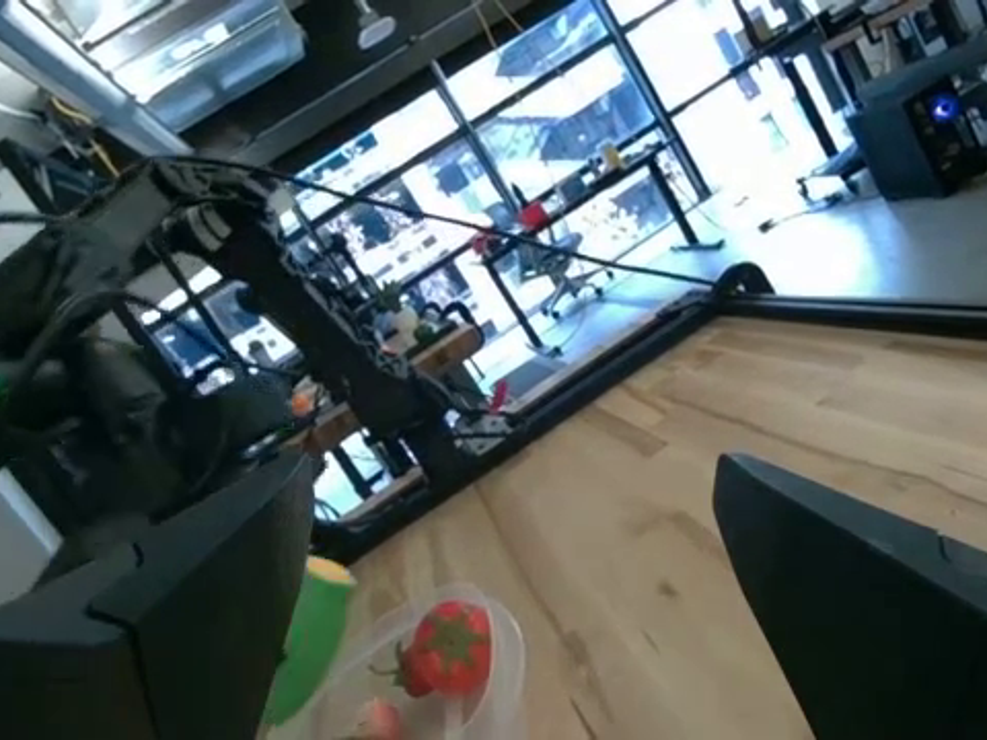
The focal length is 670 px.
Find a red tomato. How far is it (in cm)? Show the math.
Location: (447, 656)
Edges: (448, 601), (448, 695)
Size in pixels = 695 - 601 = 94 px
Physical size ≈ 5.5 cm
Depth = focal length × physical size / size in pixels = 670 × 5.5 / 94 = 39.2 cm
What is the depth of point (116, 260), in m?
0.39
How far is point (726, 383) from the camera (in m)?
0.61
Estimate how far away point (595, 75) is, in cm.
412.1
